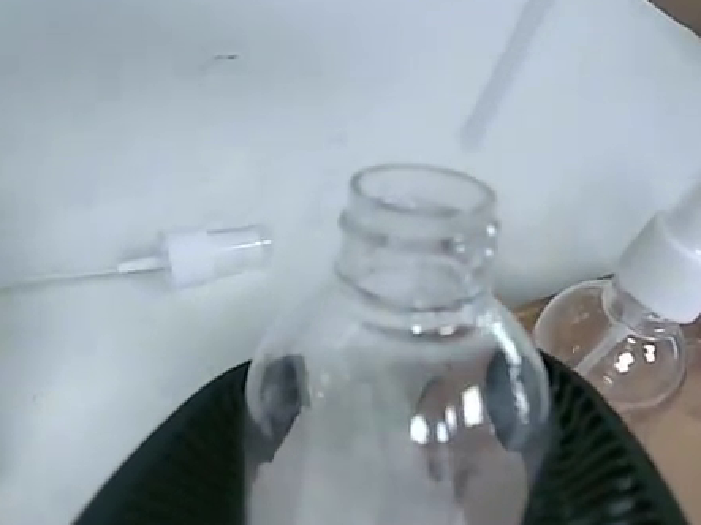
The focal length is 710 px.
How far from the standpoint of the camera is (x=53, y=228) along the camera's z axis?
0.999 feet

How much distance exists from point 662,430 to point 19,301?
9.89 inches

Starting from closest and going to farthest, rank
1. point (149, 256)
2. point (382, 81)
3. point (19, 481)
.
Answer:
point (19, 481) < point (149, 256) < point (382, 81)

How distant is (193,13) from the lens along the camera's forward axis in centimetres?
42.2

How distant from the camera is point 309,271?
12.31 inches

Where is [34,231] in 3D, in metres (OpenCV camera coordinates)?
(-0.127, -0.013, 0.302)

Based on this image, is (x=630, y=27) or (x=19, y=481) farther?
(x=630, y=27)

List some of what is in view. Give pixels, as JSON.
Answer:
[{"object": "clear bottle", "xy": [404, 350]}]

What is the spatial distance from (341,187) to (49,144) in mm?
132

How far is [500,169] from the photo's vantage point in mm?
378

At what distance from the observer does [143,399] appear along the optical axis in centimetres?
26.0

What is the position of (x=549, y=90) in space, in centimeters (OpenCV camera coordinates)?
(12.5, -10.8, 43.7)

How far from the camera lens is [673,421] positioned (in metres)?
0.28

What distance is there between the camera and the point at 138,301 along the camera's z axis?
0.946 ft

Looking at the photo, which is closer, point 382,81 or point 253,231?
point 253,231

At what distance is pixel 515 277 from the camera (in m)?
0.33

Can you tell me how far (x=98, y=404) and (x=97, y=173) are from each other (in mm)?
117

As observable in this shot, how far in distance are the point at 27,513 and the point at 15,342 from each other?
0.213ft
